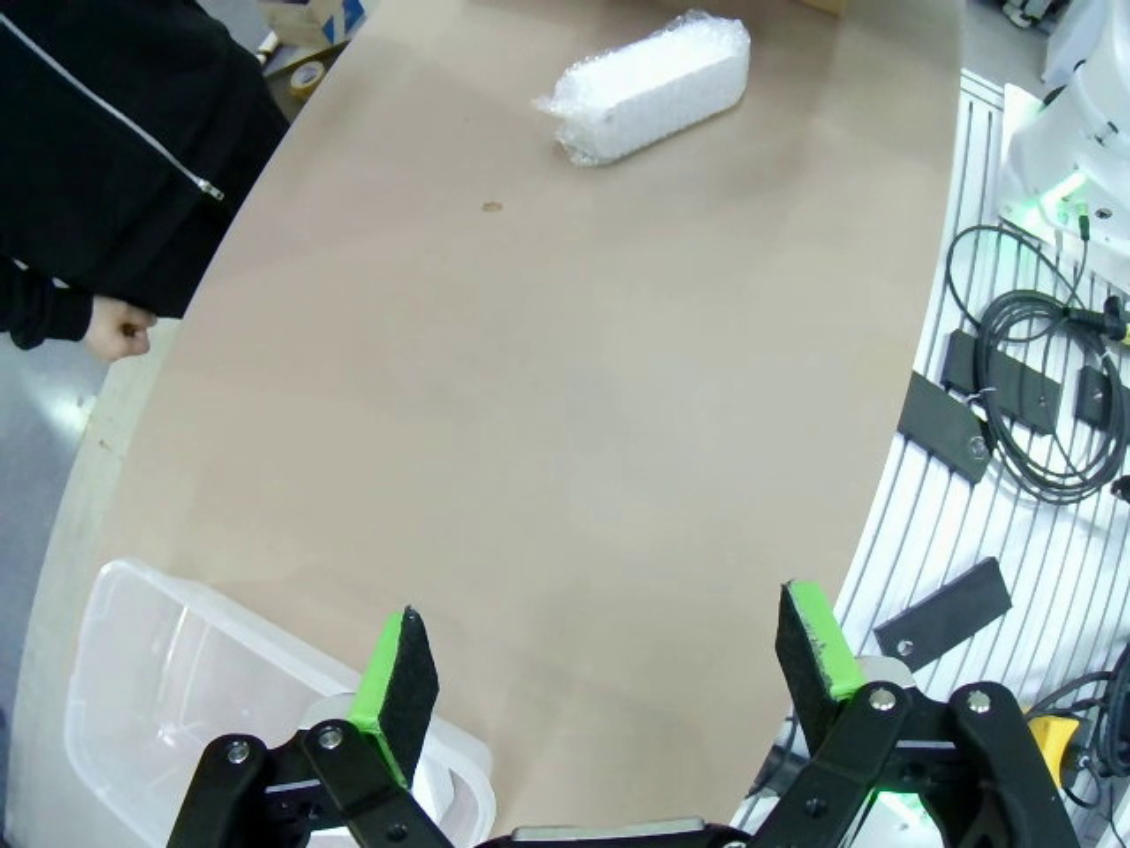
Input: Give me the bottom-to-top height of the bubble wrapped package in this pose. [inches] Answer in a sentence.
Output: I'd say 3.2in.
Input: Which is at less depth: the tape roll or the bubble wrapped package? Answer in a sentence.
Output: The bubble wrapped package is closer.
